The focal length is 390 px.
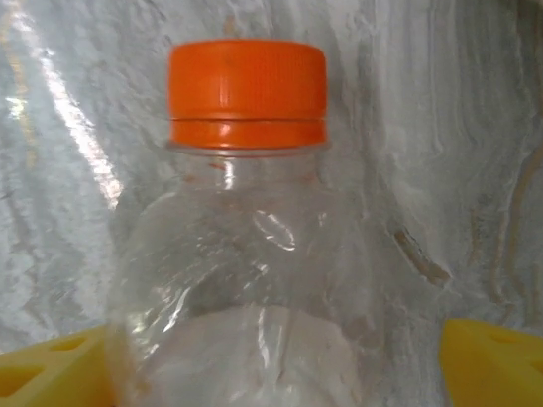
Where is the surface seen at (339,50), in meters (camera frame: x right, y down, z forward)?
(0.017, -0.039, 0.097)

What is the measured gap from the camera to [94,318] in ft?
0.386

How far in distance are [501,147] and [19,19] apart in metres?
0.129

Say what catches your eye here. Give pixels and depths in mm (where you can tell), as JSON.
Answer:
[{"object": "clear plastic bottle", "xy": [244, 254]}, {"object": "orange cap", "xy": [247, 94], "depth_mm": 65}]

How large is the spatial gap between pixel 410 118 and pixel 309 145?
0.045 metres

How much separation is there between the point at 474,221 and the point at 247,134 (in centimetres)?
7.9

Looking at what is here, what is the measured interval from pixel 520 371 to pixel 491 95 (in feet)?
0.230

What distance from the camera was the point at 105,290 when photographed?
4.53 inches

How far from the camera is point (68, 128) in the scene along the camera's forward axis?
0.101m

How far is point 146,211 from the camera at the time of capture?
101mm

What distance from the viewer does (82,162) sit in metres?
0.104

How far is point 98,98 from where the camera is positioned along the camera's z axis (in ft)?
0.324

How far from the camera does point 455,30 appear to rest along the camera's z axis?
0.315 feet

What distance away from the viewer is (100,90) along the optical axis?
0.098 meters

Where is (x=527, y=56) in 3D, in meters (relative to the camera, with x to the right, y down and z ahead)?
(0.067, -0.039, 0.098)
